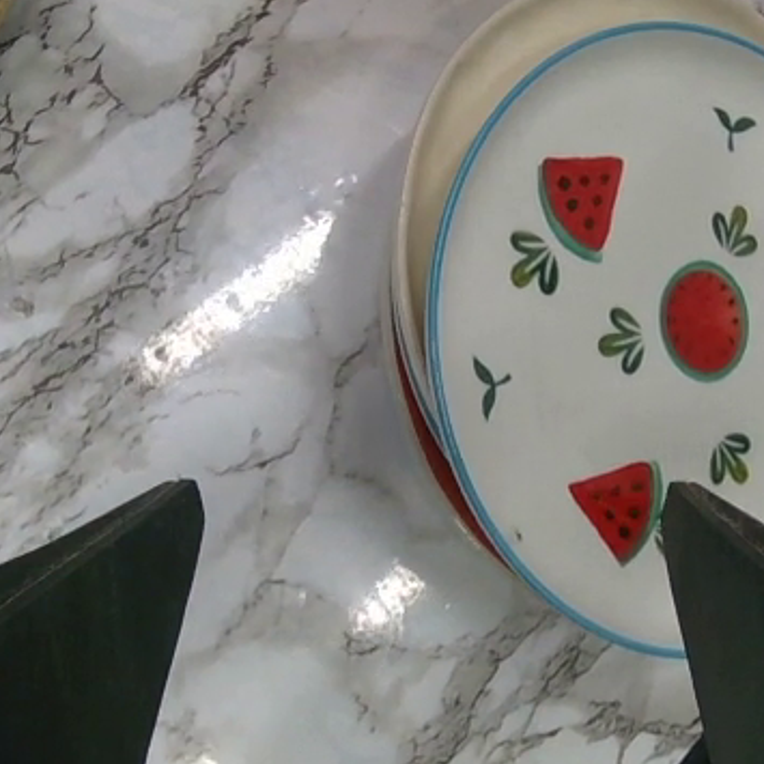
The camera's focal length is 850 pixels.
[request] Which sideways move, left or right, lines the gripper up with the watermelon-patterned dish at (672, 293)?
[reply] right
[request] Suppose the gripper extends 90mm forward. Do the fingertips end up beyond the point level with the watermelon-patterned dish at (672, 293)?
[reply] No
